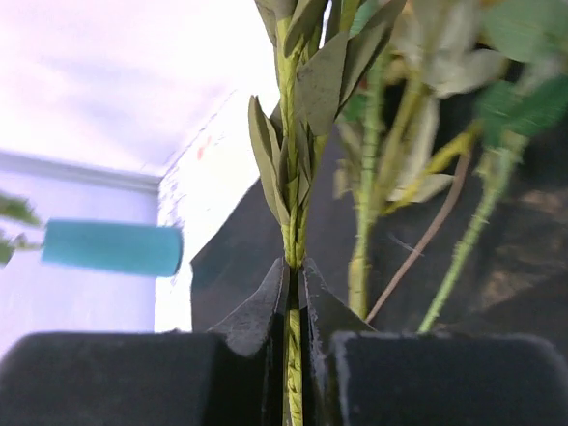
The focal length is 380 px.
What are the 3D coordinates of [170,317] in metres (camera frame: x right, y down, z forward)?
(-0.211, 0.194, 0.705)

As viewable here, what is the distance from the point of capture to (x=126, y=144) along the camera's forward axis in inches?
30.80

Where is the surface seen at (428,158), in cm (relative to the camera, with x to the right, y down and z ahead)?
(10.2, -3.8, 26.4)

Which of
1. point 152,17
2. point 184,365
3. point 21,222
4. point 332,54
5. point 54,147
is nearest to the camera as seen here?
point 184,365

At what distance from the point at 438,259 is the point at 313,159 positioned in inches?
7.26

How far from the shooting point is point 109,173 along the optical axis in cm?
88.4

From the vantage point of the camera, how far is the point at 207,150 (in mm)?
673

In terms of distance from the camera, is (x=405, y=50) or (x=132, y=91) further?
(x=132, y=91)

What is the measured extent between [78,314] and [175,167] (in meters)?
0.359

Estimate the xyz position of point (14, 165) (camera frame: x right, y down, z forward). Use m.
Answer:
(-0.549, -0.096, 0.786)

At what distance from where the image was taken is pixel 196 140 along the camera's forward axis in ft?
2.391

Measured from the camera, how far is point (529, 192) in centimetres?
22.1

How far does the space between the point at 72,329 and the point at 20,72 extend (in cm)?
48.2

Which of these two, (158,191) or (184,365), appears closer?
(184,365)

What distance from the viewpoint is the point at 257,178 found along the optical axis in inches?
19.92

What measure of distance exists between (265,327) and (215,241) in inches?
20.14

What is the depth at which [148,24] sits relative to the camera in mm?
508

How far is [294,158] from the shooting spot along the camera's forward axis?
0.118 m

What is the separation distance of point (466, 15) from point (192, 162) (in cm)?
56.9

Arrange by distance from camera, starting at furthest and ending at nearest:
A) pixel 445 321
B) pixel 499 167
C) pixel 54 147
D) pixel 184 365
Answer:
pixel 54 147 > pixel 445 321 > pixel 499 167 > pixel 184 365

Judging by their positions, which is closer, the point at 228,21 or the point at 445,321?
the point at 445,321

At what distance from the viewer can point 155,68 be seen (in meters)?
0.585

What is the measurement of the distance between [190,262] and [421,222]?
1.484 feet
